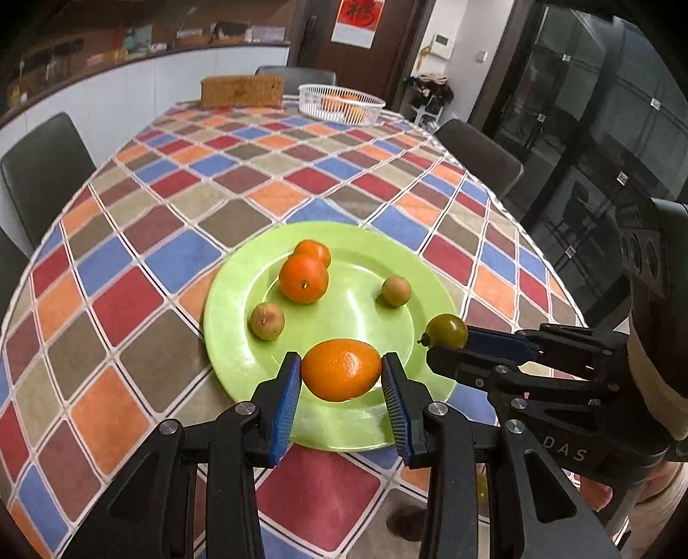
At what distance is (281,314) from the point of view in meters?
0.193

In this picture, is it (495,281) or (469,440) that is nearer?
(469,440)

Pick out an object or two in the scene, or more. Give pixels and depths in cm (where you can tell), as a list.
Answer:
- orange citrus fruit (342,375): 10.5 cm
- glass cabinet (602,129)
- green plate (241,301): 20.3 cm
- white wire basket (342,103)
- brown woven box (242,91): 56.9 cm

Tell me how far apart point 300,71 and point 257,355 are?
120.4cm

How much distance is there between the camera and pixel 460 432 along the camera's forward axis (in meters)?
0.064

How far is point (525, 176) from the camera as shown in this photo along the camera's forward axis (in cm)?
121.9

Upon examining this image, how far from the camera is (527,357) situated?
12.6 centimetres

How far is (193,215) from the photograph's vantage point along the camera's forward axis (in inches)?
10.86

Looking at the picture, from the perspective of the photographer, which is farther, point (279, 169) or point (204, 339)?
point (279, 169)

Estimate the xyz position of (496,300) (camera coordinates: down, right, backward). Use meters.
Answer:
(0.010, 0.197, -0.297)

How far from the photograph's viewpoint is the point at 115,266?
207 mm

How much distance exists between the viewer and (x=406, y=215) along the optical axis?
1.203 feet

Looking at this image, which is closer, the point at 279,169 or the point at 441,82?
the point at 279,169

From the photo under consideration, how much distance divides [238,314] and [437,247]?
0.262 metres

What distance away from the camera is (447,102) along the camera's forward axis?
1.536m

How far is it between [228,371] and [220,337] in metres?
0.028

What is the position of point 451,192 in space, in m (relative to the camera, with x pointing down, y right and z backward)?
(-0.201, 0.221, -0.472)

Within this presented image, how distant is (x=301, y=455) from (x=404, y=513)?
0.088 m
